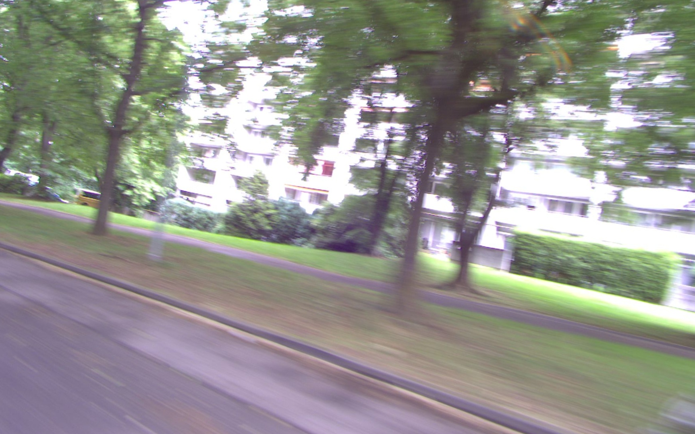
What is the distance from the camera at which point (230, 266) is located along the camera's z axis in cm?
952

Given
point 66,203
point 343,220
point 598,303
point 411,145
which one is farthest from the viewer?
point 66,203

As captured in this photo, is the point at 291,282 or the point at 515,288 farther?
the point at 515,288

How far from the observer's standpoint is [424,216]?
6349 millimetres

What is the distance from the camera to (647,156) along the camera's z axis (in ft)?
44.2

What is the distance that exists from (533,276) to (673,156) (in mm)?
12203

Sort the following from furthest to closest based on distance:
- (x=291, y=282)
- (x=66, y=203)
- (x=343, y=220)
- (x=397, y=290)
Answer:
(x=66, y=203) > (x=343, y=220) > (x=291, y=282) > (x=397, y=290)

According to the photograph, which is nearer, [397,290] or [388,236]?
[397,290]

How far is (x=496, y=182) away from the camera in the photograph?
13.0 meters

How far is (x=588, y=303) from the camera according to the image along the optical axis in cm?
1397

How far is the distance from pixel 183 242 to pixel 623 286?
68.8ft

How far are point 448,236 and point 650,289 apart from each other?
50.4ft

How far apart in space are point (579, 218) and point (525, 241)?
840 cm

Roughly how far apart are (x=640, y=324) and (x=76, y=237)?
15240mm

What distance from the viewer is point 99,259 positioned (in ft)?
26.0

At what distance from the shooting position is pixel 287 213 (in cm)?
2750

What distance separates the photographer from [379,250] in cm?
2150

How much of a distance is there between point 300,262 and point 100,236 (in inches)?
257

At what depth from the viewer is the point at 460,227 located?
13.2 metres

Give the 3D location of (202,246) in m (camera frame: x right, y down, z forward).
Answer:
(-5.48, 1.08, 14.86)

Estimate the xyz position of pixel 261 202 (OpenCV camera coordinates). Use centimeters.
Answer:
(-588, -94, 2697)

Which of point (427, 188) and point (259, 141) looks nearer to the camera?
point (427, 188)

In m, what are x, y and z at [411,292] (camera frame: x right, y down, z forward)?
(1.00, 1.13, 6.20)
